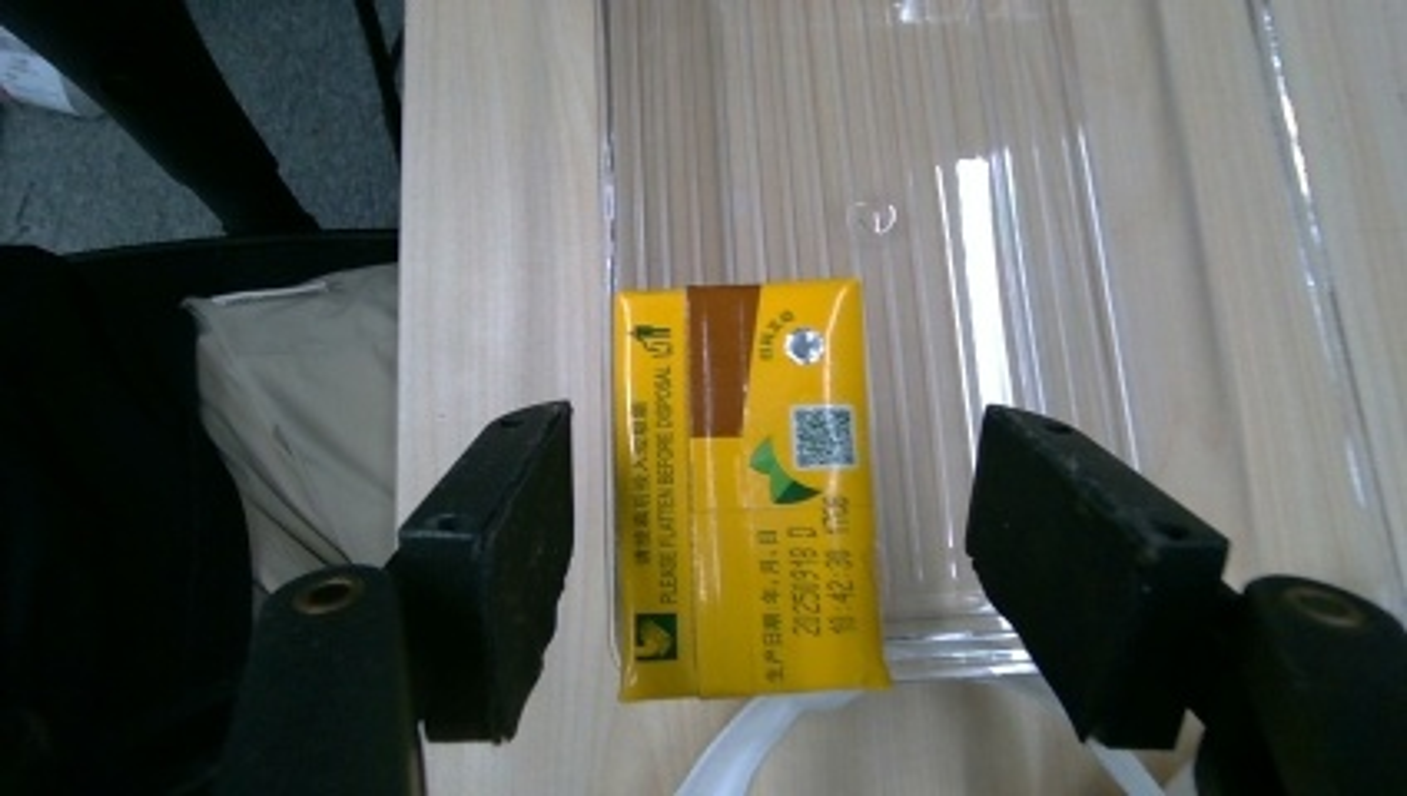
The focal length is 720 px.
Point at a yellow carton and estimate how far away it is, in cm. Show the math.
Position in the image: (744, 515)
Edges: (732, 286), (755, 690)
Apparent size = √((755 − 732)² + (690 − 286)²) = 405 px
Actual size ≈ 6.1 cm
Depth = focal length × actual size / apparent size = 720 × 6.1 / 405 = 10.8 cm
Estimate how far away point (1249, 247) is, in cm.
23.5
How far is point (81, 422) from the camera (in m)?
0.27
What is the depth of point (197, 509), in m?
0.28
